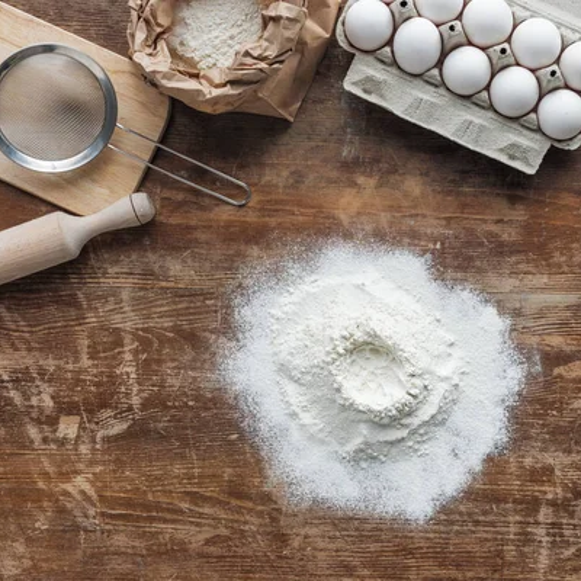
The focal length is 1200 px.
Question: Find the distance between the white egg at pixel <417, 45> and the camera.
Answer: The photo places the white egg at pixel <417, 45> at a depth of 1.032 m.

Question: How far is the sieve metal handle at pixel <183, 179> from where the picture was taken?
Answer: The sieve metal handle at pixel <183, 179> has a depth from the camera of 1.092 m.

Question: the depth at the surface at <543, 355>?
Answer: The scene depth at the surface at <543, 355> is 1.101 m.

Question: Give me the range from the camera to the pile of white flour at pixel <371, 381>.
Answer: From where the picture was taken, the pile of white flour at pixel <371, 381> is about 1.065 m away.

